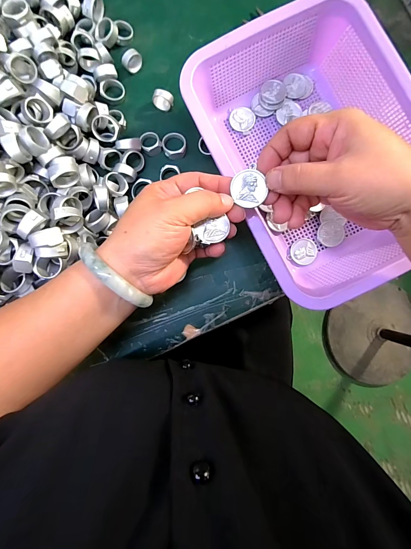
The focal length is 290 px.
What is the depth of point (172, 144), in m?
0.320
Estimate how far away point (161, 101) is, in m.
0.320
